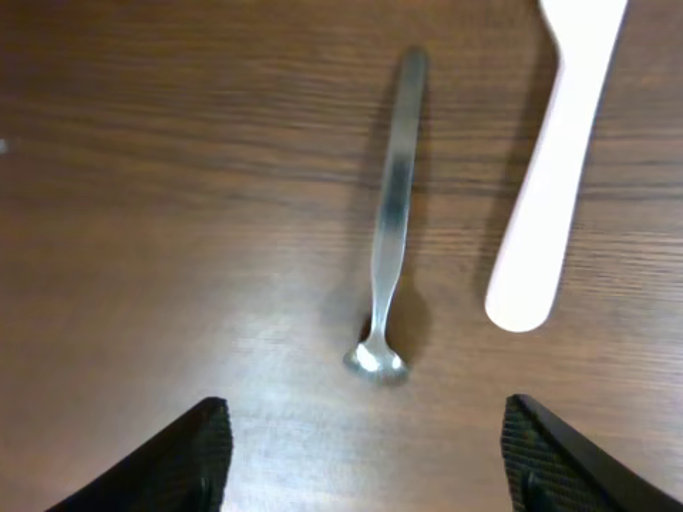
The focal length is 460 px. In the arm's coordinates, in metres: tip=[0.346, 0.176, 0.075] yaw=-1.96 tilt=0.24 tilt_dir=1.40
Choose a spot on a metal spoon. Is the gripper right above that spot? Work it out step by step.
Metal spoon: pixel (373, 360)
Spot straight below the gripper: (421, 240)
Error right in the picture ≈ -0.016 m
Error up in the picture ≈ -0.058 m
Picture right, in the arm's axes = (cos(yaw), sin(yaw)) = (cos(-1.96), sin(-1.96)) = (-0.379, -0.925)
Picture up, in the arm's axes = (-sin(yaw), cos(yaw)) = (0.925, -0.379)
Move = error right * picture right + error up * picture up = -0.016 * (-0.379, -0.925) + (-0.058) * (0.925, -0.379) = (-0.048, 0.037) m
Goal = tip + move = (0.346, 0.176) + (-0.048, 0.037) = (0.298, 0.213) m
Length of the move = sqrt((-0.048)^2 + 0.037^2) = 0.061 m
Lined up (within 0.02 m)? 0.061 >= 0.02, so no
